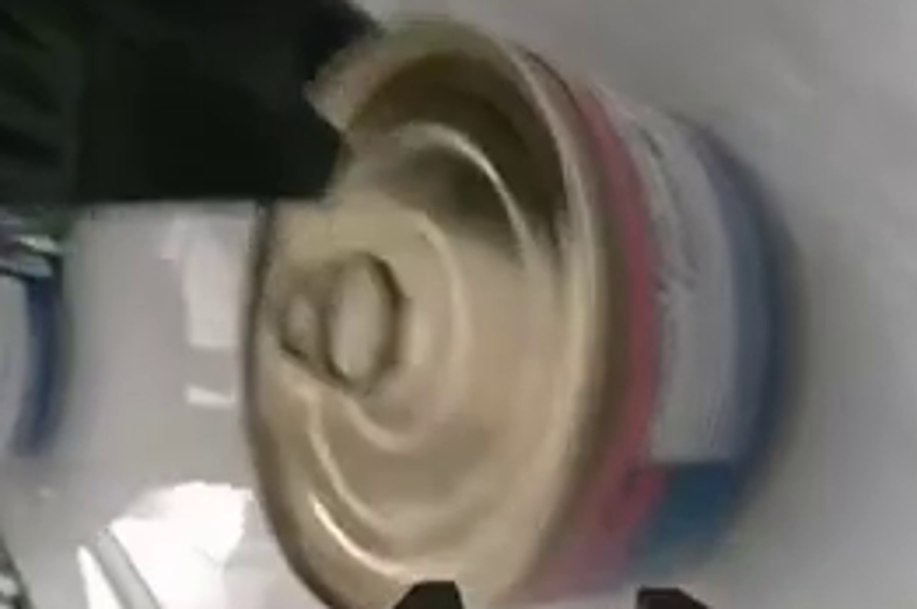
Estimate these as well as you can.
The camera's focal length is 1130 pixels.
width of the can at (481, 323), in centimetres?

roughly 8.9 cm

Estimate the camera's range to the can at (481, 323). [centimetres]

Its depth is about 15.0 cm.

